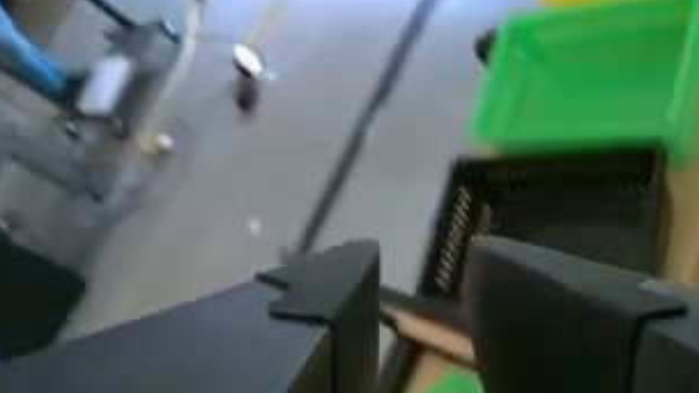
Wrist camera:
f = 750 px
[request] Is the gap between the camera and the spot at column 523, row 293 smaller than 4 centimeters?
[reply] Nope.
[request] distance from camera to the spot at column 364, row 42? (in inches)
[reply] 95.5 inches.
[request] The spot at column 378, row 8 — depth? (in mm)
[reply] 2485 millimeters.
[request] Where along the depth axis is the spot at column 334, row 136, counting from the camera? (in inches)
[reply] 89.0 inches.
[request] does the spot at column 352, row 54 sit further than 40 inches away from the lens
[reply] Yep.
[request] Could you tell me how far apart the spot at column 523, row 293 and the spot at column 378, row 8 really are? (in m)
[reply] 2.490 meters.
